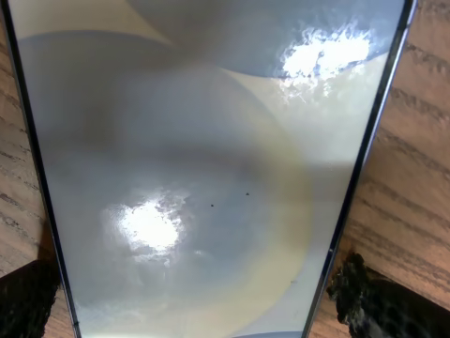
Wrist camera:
* **the phone at [201, 169] camera range:** 73 mm
* **Up or down in image to aim the jaws at the phone at [201, 169]:** up
